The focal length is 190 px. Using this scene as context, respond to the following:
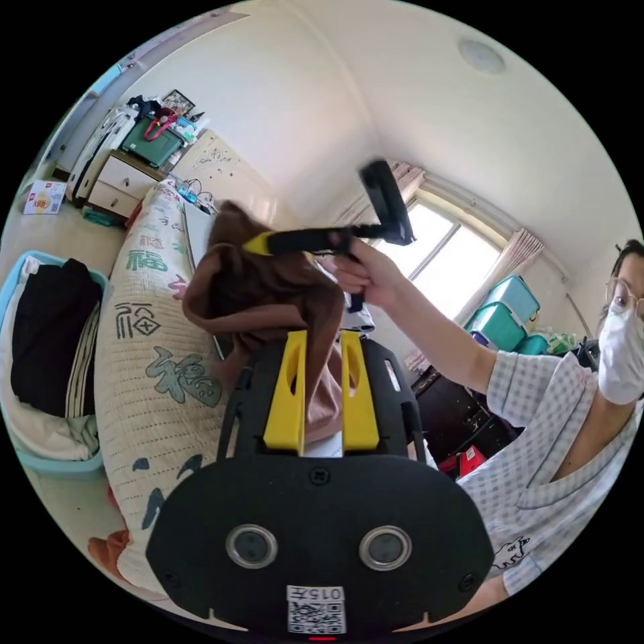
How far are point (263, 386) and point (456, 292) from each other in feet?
7.92

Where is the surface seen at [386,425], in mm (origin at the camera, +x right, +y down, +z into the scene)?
(24, 38, 65)

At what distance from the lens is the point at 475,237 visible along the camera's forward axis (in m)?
1.81

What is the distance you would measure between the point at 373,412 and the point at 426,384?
54.76 inches

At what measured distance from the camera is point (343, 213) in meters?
2.30

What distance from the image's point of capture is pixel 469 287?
5.859 ft

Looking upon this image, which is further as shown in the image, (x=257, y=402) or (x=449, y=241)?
(x=449, y=241)

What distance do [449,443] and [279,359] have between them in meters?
1.50

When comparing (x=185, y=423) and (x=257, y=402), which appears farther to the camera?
(x=185, y=423)

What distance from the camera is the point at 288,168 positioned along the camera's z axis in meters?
1.73

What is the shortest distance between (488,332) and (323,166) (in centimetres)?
262.5

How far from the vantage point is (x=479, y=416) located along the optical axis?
3.077 ft

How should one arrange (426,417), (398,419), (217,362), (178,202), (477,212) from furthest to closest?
(477,212), (426,417), (178,202), (217,362), (398,419)

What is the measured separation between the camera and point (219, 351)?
0.24 metres

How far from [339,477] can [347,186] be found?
3.23m

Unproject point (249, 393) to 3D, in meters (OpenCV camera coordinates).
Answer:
(-0.034, 0.029, 0.078)

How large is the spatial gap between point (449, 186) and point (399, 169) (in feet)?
2.54

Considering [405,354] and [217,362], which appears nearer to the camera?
[217,362]

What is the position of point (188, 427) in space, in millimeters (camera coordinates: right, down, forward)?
(-122, 88, 128)

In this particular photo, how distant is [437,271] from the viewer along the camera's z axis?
201.5cm

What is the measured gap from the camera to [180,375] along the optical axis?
163mm

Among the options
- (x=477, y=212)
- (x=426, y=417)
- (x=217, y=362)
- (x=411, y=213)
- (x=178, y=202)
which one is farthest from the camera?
(x=411, y=213)

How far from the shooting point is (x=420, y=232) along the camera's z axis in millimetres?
2184
